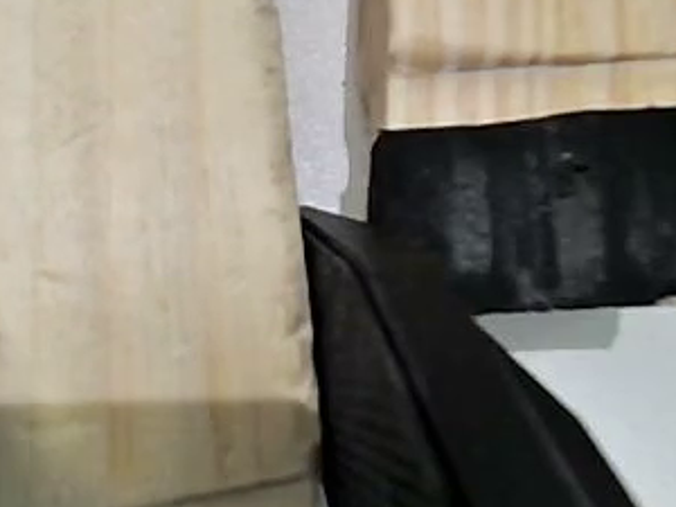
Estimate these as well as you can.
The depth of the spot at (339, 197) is 0.11 m.
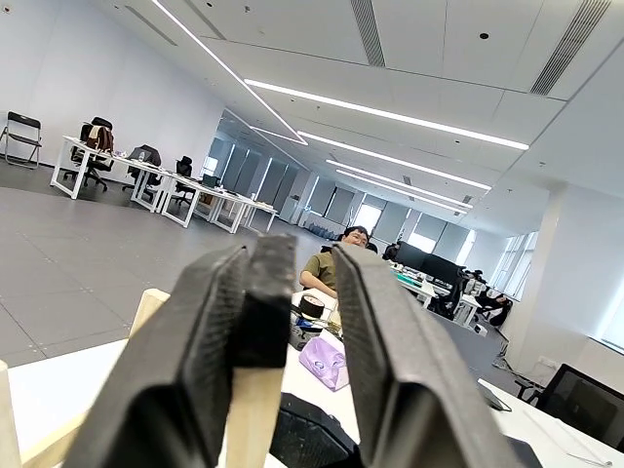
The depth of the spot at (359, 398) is 0.07 m.
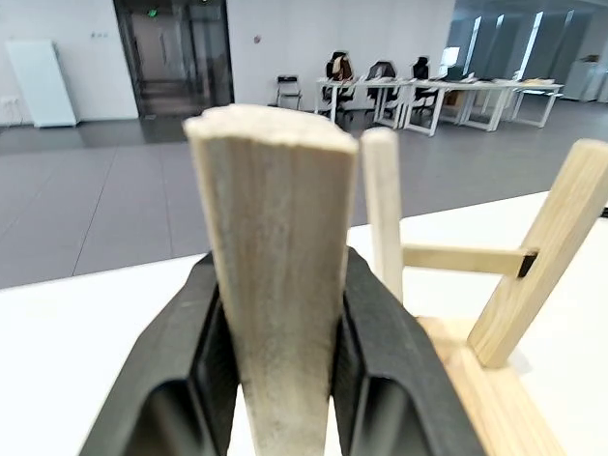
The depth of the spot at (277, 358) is 0.06 m.
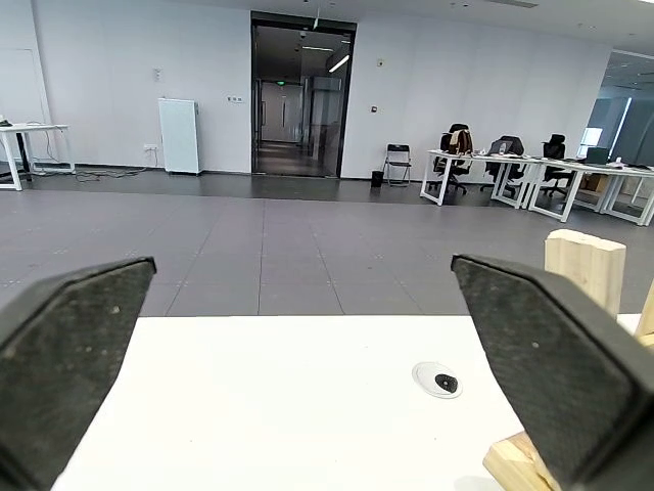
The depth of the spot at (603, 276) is 0.19 m.
